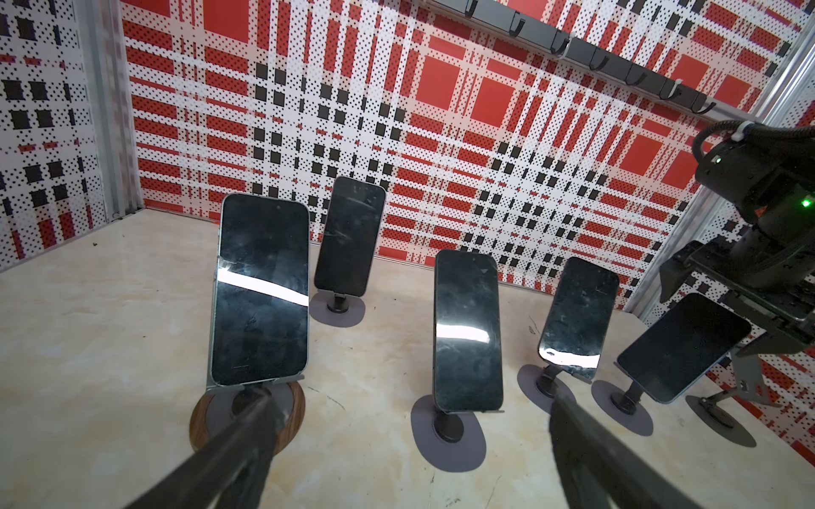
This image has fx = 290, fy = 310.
[request] How far ahead of your fingertips is the black phone @ 573,336, counting only the way the gripper faces, in cm? No need to be exact. Leave out the unit.
[reply] 23
[request] Quick one: lateral offset from the jaws to the black phone @ 573,336, in cm? No need to be exact.
[reply] right: 21
